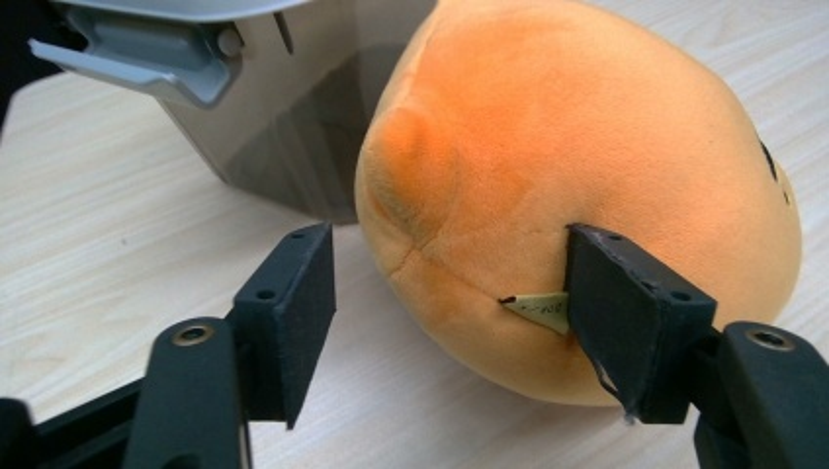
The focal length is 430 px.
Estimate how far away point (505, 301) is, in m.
0.116
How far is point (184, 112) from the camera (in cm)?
22.0
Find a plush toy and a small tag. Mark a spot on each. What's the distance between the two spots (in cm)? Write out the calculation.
Plush toy: at (554, 122), depth ≈ 11.7 cm
Small tag: at (542, 307), depth ≈ 10.1 cm
Gap in the image plane ≈ 4.9 cm
Depth gap = 11.7 − 10.1 = 1.6 cm
Distance = √(gap in the image plane² + depth gap²) = √(4.9² + 1.6²) = 5.2 cm
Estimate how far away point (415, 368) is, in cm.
17.5
